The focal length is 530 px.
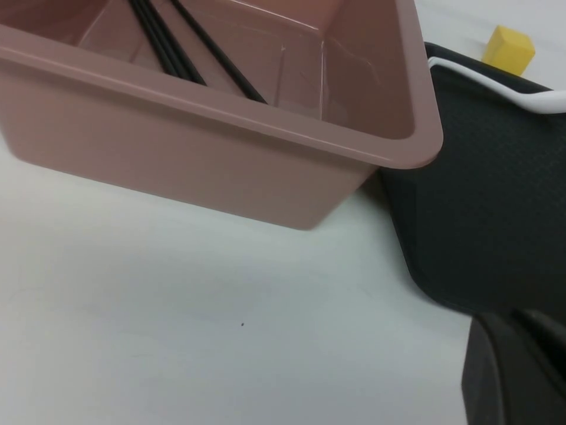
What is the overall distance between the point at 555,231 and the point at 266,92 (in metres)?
0.230

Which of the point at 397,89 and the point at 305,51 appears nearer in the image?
the point at 397,89

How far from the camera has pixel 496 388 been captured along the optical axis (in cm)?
9.3

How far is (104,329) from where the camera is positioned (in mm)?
232

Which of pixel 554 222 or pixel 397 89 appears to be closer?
pixel 397 89

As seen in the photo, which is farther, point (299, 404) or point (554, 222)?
point (554, 222)

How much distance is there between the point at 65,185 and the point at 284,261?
0.394 ft

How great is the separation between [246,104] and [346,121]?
0.489 feet

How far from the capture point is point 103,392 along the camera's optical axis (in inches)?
8.45

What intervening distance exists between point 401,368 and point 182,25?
1.010 ft

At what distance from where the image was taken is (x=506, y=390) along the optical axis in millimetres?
86

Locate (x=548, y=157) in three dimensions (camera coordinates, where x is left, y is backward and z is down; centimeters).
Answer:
(-22.4, -44.5, -4.7)

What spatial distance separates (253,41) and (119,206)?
0.717ft

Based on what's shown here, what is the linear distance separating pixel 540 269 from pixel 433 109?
14.7cm

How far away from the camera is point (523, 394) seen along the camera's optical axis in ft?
0.278

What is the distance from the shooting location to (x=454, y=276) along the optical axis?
0.311 metres

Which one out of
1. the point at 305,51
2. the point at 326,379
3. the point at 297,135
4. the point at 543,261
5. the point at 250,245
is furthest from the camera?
the point at 305,51

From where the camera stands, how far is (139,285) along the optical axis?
25.2 centimetres

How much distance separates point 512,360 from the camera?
93 mm

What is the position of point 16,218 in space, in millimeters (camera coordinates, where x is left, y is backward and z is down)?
(126, -258, 3)

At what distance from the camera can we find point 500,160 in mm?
419

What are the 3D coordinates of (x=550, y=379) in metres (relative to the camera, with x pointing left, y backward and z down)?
(-0.045, -0.088, 0.028)

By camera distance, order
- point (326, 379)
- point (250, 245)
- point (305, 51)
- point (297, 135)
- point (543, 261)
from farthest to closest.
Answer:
point (305, 51)
point (543, 261)
point (250, 245)
point (326, 379)
point (297, 135)
